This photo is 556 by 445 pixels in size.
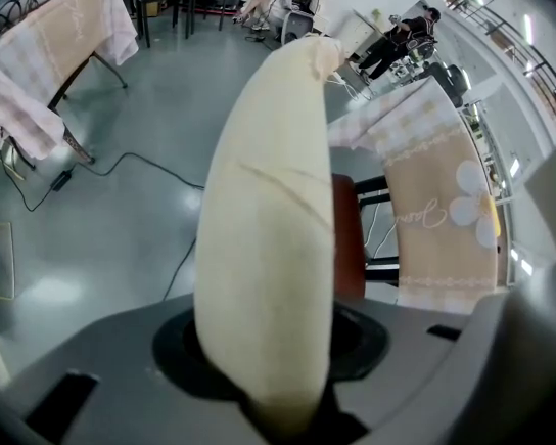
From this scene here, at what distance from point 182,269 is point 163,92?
3.228 feet

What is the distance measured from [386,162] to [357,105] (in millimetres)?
1591

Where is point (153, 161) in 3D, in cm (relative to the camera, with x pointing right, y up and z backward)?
(-57.5, 27.7, -55.6)

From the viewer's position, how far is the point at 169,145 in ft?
1.935

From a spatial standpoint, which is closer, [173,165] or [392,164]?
[392,164]

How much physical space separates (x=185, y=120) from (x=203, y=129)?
11.9 cm

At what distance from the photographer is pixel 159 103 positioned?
22.38 inches

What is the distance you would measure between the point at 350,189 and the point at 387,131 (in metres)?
0.205

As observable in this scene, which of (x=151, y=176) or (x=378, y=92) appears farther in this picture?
(x=378, y=92)

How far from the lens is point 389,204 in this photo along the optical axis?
1242 mm

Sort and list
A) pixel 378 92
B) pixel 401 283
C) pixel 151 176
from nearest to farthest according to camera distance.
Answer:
1. pixel 401 283
2. pixel 151 176
3. pixel 378 92

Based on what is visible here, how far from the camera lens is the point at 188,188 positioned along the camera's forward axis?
62.0 centimetres

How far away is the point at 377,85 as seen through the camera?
6.043 feet

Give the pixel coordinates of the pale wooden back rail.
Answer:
(269, 236)

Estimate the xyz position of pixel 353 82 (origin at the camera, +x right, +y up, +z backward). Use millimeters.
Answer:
(1018, 1820, -1450)

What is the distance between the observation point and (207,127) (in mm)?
678

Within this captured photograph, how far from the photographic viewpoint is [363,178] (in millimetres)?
1124

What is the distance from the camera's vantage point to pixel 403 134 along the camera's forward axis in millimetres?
304
